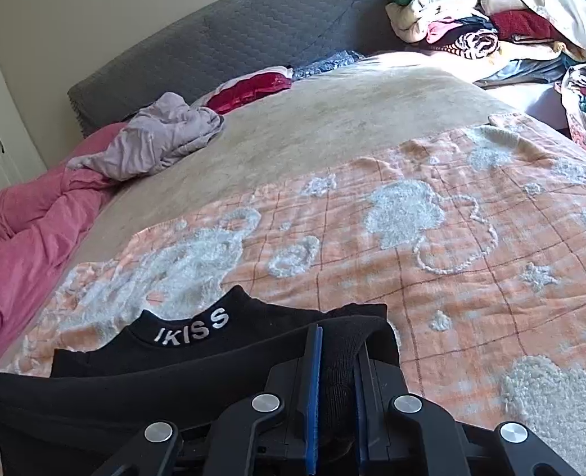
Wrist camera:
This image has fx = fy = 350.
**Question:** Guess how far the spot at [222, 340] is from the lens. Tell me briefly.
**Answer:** Close to 31.4 cm.

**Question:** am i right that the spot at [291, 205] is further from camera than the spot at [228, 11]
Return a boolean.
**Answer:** false

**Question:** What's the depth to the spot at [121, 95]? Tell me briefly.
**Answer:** The spot at [121, 95] sits about 187.7 cm away.

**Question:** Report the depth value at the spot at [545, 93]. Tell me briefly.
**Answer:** About 104.4 cm from the camera.

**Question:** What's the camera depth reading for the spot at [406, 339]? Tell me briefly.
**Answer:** It's 24.4 cm away.

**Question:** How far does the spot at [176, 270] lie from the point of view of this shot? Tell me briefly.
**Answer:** Close to 46.5 cm.

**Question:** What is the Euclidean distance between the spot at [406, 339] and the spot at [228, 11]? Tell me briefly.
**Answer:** ~200.5 cm

